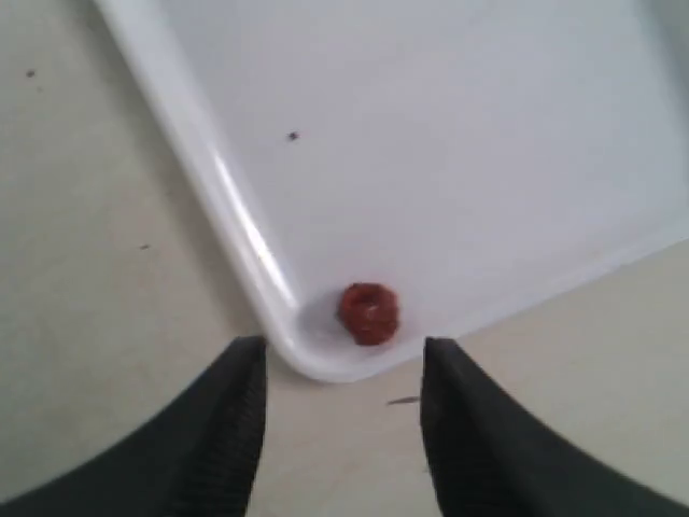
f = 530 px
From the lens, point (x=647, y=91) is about 191 mm away.
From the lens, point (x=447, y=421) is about 97 mm away.
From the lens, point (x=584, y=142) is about 197 mm away.
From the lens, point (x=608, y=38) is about 189 mm away.
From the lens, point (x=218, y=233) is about 211 mm away.
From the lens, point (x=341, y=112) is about 207 mm away.
